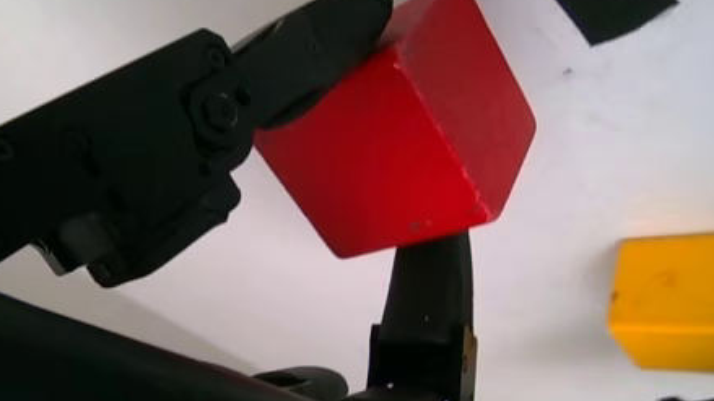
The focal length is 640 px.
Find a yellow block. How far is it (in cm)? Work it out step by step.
Pixel: (687, 293)
Endpoints: (685, 236), (685, 369)
Apparent size = 369 − 236 = 133 px
Actual size ≈ 5.8 cm
Depth = focal length × actual size ÷ apparent size = 640 × 5.8 ÷ 133 = 27.9 cm
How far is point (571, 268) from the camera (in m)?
0.338
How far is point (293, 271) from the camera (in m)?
0.466
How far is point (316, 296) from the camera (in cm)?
49.4
